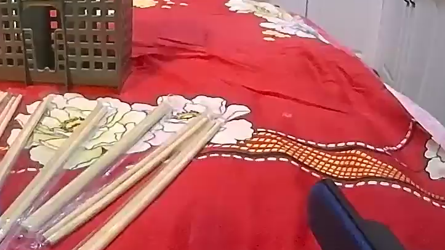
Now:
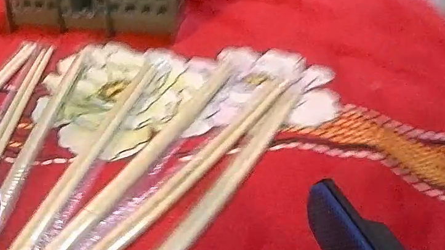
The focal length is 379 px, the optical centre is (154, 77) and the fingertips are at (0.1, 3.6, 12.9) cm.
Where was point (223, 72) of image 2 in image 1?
[160, 110]
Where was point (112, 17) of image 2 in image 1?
[70, 72]
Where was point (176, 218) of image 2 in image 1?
[121, 203]
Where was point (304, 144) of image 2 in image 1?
[225, 154]
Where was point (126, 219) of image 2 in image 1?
[83, 204]
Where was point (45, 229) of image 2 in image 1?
[21, 212]
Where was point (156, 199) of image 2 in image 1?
[106, 191]
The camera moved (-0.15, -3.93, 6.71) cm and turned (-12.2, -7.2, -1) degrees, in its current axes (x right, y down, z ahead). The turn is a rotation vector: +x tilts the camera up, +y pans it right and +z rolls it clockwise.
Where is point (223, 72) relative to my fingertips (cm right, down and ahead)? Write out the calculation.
Same point in image 1: (160, 110)
Lens distortion: small
Without the rotation = (160, 110) rotated by (12.2, 7.2, 1) degrees = (208, 29)
Shift in y = 29 - 72 = -43 px
Pixels from centre = 29 - 77 = -48 px
Depth = (focal length · move down - pixels from centre · move ahead) / shift = (379 · (-3.93) - (-48) · 6.71) / (-43) = (-1489.47 - (-322.08)) / (-43) = -1167.39 / (-43) = 27.1 cm
Right of the camera ≈ 5.1 cm
Down from the camera ≈ -0.4 cm
From the fingertips = (right, down, depth) - fingertips = (5.1, -0.4, 27.1) - (0.1, 3.6, 12.9) = (5.0, -4.0, 14.2) cm
Is that point where the fingertips would close? no
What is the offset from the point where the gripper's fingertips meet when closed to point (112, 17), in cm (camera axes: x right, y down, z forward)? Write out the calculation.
Same point in image 1: (70, 72)
Lens distortion: small
Without the rotation = (70, 72) rotated by (12.2, 7.2, 1) degrees = (118, -10)
Shift in y = -10 - 17 = -27 px
Pixels from centre = -10 - 77 = -87 px
Depth = (focal length · move down - pixels from centre · move ahead) / shift = (379 · (-3.93) - (-87) · 6.71) / (-27) = (-1489.47 - (-583.77)) / (-27) = -905.7 / (-27) = 33.5 cm
Right of the camera = (x - centre x) · depth / focal length = (112 - 154) · 33.5 / 379 = -3.7 cm
Down from the camera = (y - centre y) · depth / focal length = (17 - 77) · 33.5 / 379 = -5.3 cm
From the fingertips = (right, down, depth) - fingertips = (-3.7, -5.3, 33.5) - (0.1, 3.6, 12.9) = (-3.8, -8.9, 20.6) cm
Is that point where the fingertips would close? no
